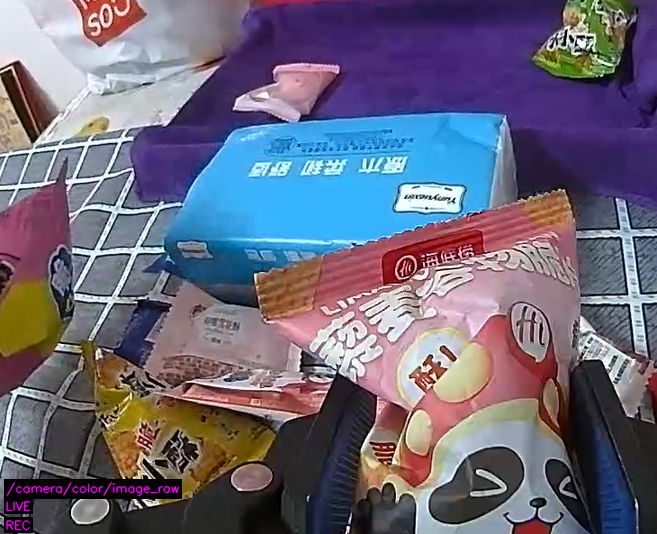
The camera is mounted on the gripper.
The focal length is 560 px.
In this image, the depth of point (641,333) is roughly 203 mm.
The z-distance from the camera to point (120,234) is 376 mm.
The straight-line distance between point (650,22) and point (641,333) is 240 mm.
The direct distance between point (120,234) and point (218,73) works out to 147 mm.
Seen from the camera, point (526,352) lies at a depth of 92 mm.
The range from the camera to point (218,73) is 420 mm.
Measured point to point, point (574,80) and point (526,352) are 293 mm apart.
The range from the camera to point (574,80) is 321 mm.
